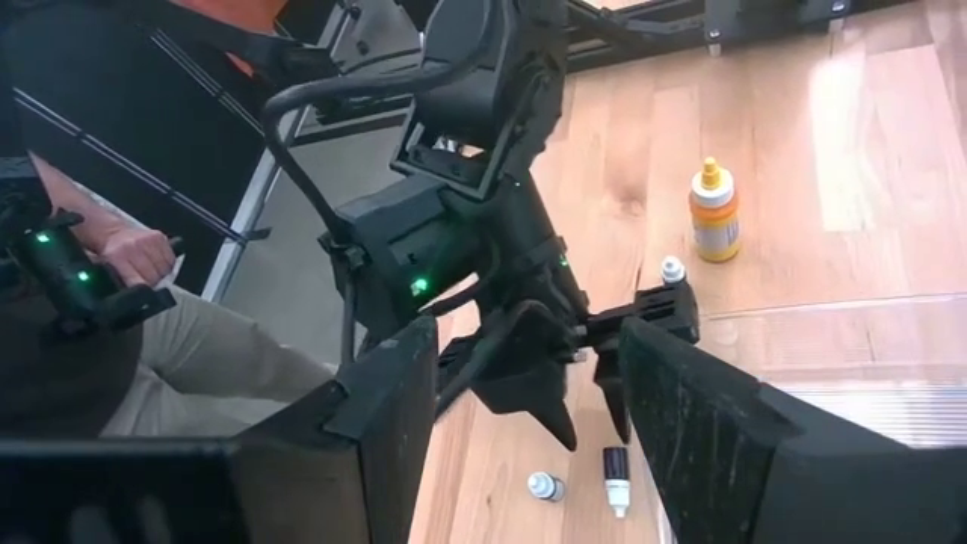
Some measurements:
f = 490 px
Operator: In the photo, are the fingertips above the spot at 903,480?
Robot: Yes.
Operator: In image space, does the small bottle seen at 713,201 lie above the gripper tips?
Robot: Yes.
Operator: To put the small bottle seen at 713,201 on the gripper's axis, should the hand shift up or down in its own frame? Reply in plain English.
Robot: It's down.
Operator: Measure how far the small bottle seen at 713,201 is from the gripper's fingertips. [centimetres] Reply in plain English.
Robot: Close to 29.8 cm.
